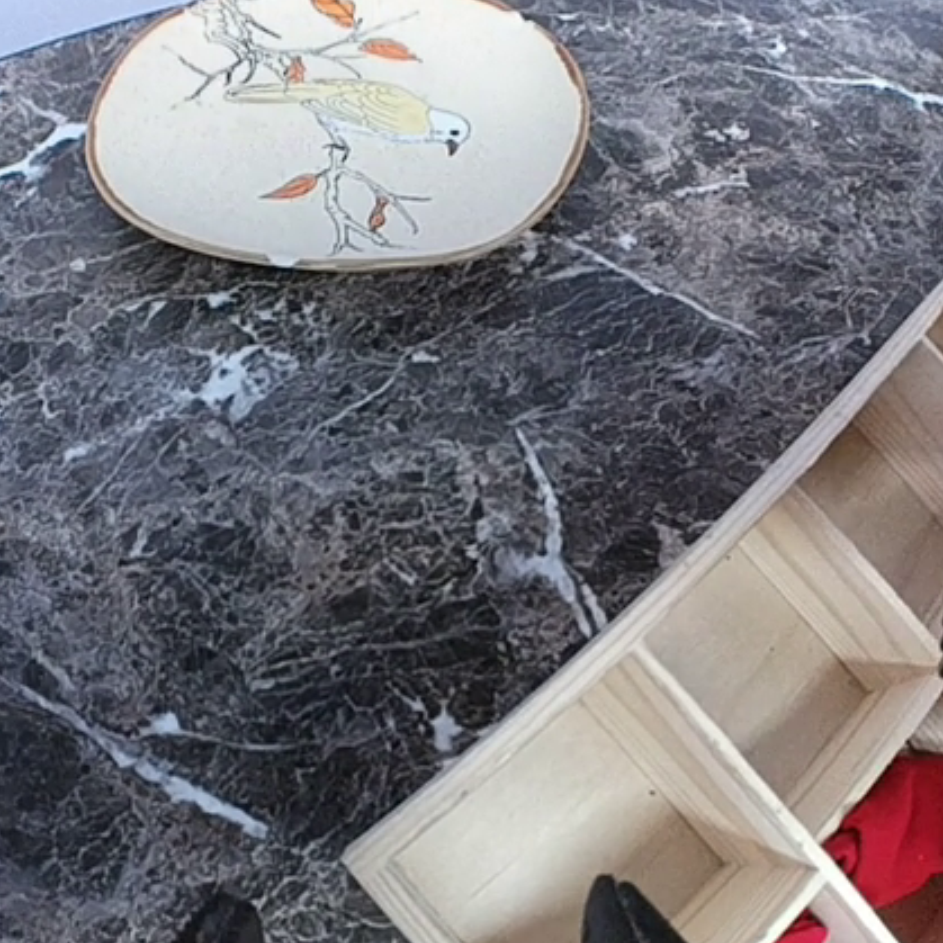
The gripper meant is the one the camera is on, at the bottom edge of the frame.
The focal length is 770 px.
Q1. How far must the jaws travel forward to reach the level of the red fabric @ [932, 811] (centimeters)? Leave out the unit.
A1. 6.0

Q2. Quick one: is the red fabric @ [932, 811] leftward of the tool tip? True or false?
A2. False

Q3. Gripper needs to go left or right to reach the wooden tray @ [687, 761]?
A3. right

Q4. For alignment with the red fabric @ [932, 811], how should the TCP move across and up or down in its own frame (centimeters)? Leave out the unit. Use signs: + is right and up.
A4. [14.4, -6.0]

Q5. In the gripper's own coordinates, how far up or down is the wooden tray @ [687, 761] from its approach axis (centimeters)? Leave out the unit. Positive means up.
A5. -4.4

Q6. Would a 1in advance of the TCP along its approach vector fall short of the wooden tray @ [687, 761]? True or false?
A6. True

